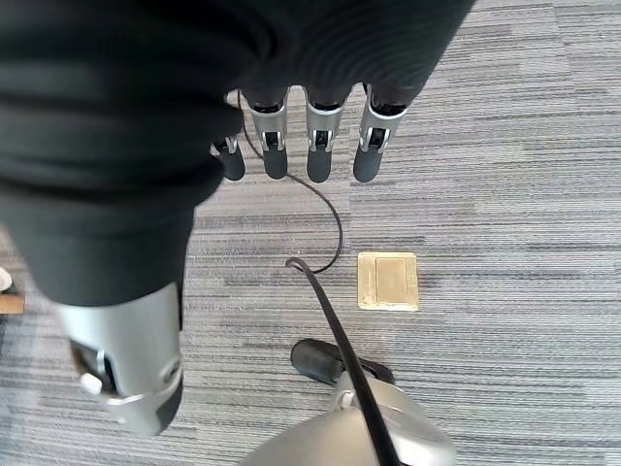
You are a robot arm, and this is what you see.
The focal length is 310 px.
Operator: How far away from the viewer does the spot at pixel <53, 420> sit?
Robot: Roughly 614 mm.
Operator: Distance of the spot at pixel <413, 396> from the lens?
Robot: Roughly 543 mm.
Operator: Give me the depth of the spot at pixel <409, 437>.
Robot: Roughly 226 mm.
